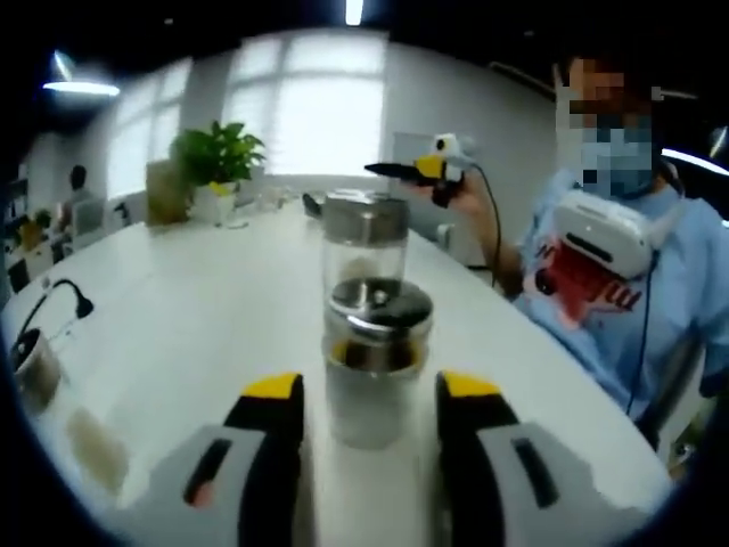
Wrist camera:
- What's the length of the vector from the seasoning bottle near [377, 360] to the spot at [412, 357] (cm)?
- 1.4 cm
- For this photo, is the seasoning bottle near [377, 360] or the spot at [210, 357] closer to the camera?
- the seasoning bottle near [377, 360]
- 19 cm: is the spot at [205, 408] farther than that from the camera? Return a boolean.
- false
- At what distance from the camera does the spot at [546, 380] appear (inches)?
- 5.9 in
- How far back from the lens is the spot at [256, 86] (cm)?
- 171.1 cm
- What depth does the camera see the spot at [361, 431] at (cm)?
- 9.5 cm
